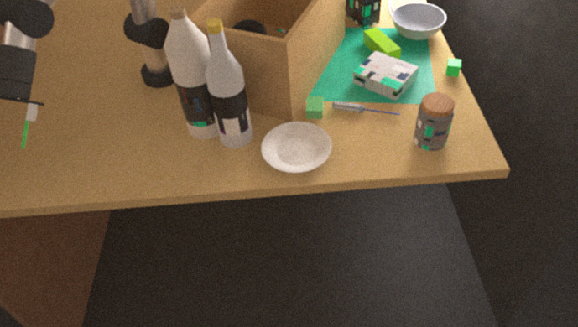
Which has the lower depth value, the jar at x=434, y=121 or the bowl at x=418, y=20? The jar.
What depth would a depth sensor at the camera report for the bottle at x=190, y=73, in feet? Roughly is fine. 3 ft.
Could you figure out which of the point at x=35, y=5 and the point at x=320, y=234 is farther away? The point at x=320, y=234.
Looking at this photo, would you say the point at x=252, y=250 is nearer to the camera than the point at x=554, y=103? Nope.
Checking: how far is the point at x=294, y=246 from my camera right now, in feet? Roughly is fine. 6 ft.
Which is the more faraway one, the point at x=170, y=52 or the point at x=73, y=314? The point at x=73, y=314.
Measure the straight-line distance from the bowl at x=418, y=20 to the point at x=35, y=5. (in feet) Roughly is fine. 3 ft.
